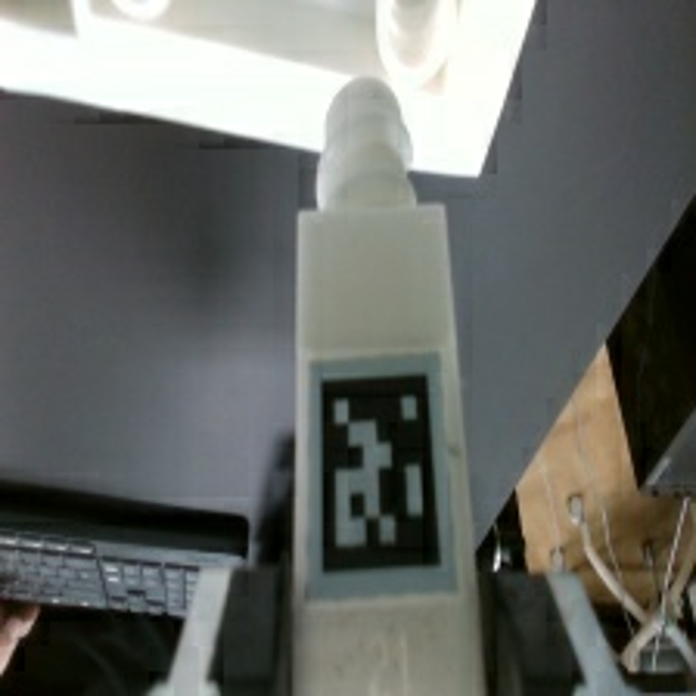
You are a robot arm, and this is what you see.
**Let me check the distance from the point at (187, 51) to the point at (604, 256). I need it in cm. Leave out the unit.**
26.4

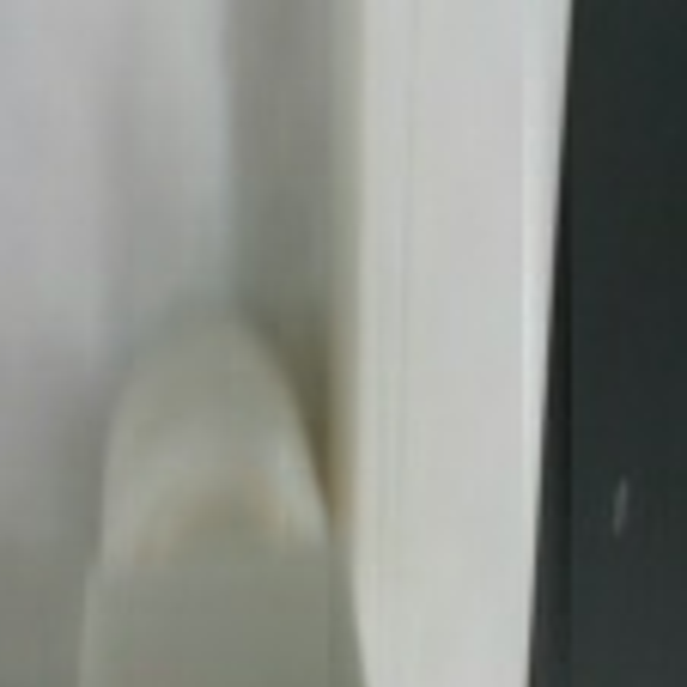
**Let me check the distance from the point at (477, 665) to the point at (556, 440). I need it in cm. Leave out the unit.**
3.7

